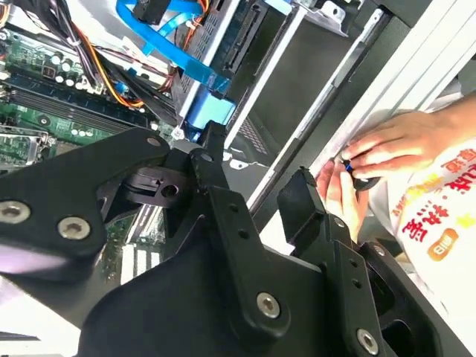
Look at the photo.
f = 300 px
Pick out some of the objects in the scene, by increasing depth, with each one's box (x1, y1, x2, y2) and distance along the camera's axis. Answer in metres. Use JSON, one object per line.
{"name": "blue SATA cable", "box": [116, 0, 230, 94], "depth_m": 0.148}
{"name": "green motherboard", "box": [0, 32, 135, 278], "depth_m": 0.328}

